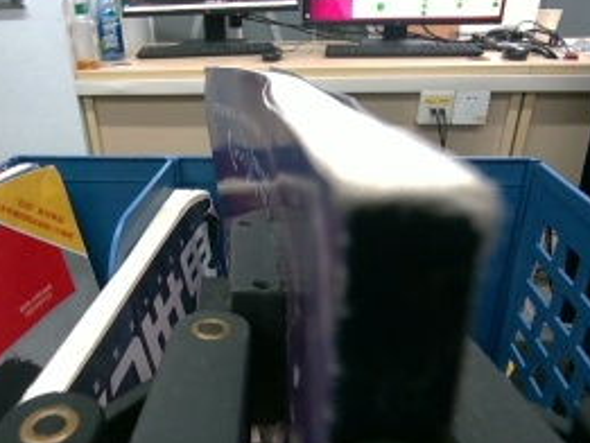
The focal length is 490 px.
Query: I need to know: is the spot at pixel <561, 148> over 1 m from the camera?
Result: yep
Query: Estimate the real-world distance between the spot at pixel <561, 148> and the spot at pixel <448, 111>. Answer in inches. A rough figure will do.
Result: Straight line: 13 in.
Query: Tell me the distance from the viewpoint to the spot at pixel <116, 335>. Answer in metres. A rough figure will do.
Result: The camera is 0.14 m from the spot at pixel <116, 335>.
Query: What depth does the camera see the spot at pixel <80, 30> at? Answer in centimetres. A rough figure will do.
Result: The depth is 128 cm.
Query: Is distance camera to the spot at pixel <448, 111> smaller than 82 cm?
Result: nope
